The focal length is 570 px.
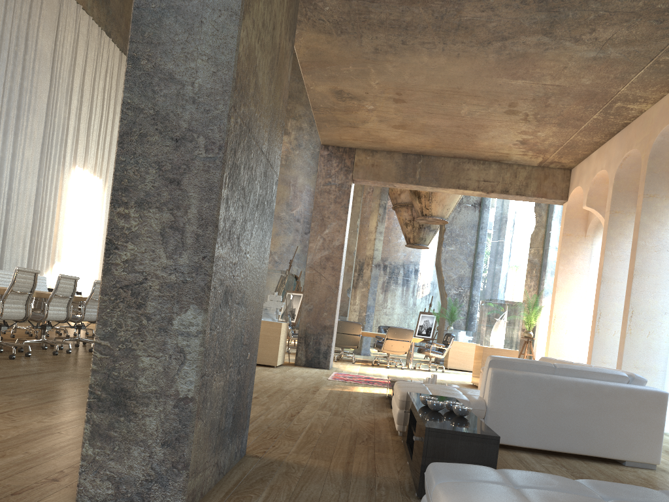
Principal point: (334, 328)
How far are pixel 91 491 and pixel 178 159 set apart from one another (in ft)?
4.48

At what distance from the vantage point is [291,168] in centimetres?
2375

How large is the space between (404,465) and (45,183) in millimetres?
14917

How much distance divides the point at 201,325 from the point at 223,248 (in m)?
0.35

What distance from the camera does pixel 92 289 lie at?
26.4 feet

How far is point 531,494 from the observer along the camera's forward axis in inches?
71.1

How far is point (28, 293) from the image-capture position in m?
6.53

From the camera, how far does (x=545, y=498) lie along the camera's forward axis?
1.77 meters

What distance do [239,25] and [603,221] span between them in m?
7.96

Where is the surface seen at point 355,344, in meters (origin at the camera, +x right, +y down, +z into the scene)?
(0.45, 0.33, 12.14)

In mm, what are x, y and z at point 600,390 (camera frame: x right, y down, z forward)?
(2049, 476, 4420)

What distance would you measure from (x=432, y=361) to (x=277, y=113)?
49.4 ft

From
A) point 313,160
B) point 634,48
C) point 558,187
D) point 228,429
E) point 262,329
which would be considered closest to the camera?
point 228,429

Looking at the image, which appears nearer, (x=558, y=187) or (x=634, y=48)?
(x=634, y=48)

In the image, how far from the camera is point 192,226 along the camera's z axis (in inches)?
88.8

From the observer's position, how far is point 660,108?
21.8 ft

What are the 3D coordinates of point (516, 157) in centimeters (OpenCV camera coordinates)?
(297, -279, 938)

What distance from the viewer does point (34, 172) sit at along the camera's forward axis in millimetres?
14748

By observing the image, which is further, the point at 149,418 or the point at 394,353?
the point at 394,353

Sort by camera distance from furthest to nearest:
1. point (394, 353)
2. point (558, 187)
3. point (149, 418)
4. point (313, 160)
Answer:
point (313, 160), point (394, 353), point (558, 187), point (149, 418)

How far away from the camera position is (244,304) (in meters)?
2.88

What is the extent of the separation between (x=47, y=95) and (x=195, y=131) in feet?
50.2

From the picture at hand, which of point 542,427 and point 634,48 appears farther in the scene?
point 634,48
